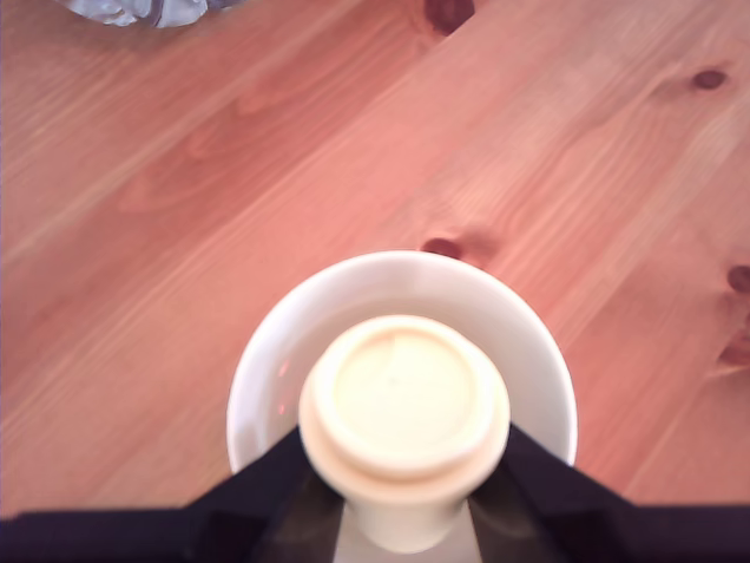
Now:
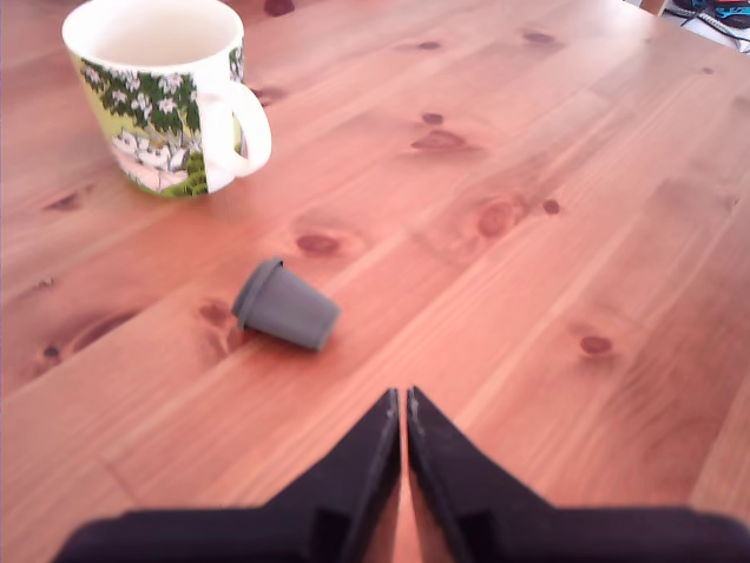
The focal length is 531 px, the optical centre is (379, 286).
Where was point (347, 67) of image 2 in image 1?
[585, 156]
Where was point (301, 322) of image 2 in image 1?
out of view
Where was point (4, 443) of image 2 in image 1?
out of view
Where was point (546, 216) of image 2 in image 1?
out of view
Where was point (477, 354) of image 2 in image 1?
out of view
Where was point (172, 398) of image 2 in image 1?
out of view
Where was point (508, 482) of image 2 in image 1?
on the gripper
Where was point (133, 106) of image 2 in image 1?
out of view
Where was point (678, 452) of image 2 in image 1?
out of view
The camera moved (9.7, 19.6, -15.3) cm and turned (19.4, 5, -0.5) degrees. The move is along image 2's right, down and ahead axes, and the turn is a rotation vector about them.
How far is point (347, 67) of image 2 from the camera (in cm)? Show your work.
Match in image 1: (585, 156)
Lens distortion: small
Without the rotation = (585, 156) rotated by (-19.4, -5, 0.5) degrees = (529, 341)
Disparity in y = 341 - 67 = 274 px
Pixels from centre = 341 - 286 = 55 px
Depth = (focal length * move down - pixels from centre * move ahead) / disparity = (531 * 19.6 - 55 * (-15.3)) / 274 = (10407.6 - (-841.5)) / 274 = 11249.1 / 274 = 41.1 cm
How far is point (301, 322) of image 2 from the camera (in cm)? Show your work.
Match in image 1: out of view, so can't triangulate
Depth by eye: about 23.6 cm
